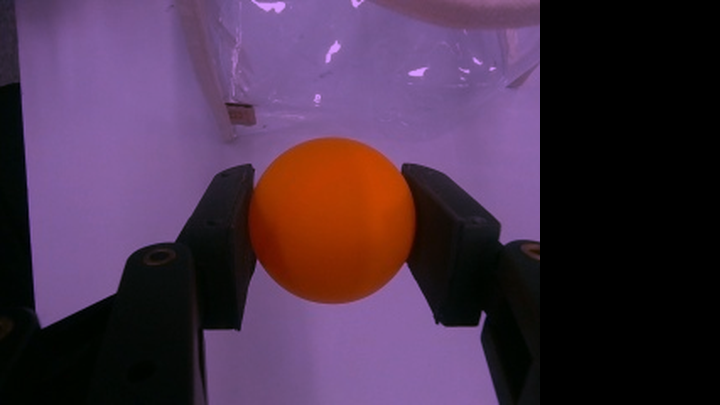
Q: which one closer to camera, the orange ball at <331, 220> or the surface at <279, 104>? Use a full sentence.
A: Checking the orange ball at <331, 220> against the surface at <279, 104>, the one with less depth is the orange ball at <331, 220>.
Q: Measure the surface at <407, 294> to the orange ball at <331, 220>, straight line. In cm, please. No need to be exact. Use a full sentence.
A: The direct distance between the surface at <407, 294> and the orange ball at <331, 220> works out to 21 cm.
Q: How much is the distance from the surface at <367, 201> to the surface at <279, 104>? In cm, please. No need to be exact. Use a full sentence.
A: The real-world distance between the surface at <367, 201> and the surface at <279, 104> is approximately 22 cm.
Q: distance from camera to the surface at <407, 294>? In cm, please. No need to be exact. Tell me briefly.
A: The surface at <407, 294> is at a depth of 26 cm.
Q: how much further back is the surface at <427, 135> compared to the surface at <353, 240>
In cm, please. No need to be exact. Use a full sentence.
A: With the surface at <353, 240> set to zero depth, the surface at <427, 135> sits at 19 cm.
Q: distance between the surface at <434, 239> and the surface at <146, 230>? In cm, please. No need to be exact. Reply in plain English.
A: Straight-line distance, the surface at <434, 239> to the surface at <146, 230>: 25 cm.
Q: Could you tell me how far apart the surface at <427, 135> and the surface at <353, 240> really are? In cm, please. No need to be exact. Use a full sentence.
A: The direct distance between the surface at <427, 135> and the surface at <353, 240> works out to 22 cm.
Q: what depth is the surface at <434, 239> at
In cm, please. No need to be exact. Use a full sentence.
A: The range from the camera to the surface at <434, 239> is 8 cm.
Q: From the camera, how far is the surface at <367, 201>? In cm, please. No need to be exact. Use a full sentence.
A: In this image, the depth of the surface at <367, 201> is roughly 9 cm.
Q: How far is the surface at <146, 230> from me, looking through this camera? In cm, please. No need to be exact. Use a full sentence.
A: The z-distance from the camera to the surface at <146, 230> is 29 cm.
